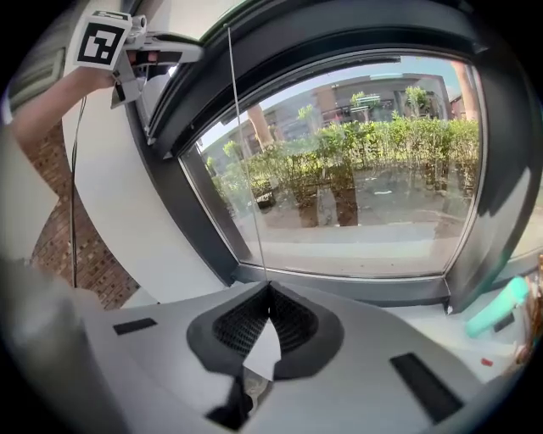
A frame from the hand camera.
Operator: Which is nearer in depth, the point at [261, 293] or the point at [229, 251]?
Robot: the point at [261, 293]
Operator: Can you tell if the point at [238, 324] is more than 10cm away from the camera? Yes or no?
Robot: no
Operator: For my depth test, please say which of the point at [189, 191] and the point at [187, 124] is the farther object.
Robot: The point at [189, 191] lies farther out.
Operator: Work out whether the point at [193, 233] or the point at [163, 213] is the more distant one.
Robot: The point at [193, 233], it's more distant.
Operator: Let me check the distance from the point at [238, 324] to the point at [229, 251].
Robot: Roughly 56.8cm in a straight line.
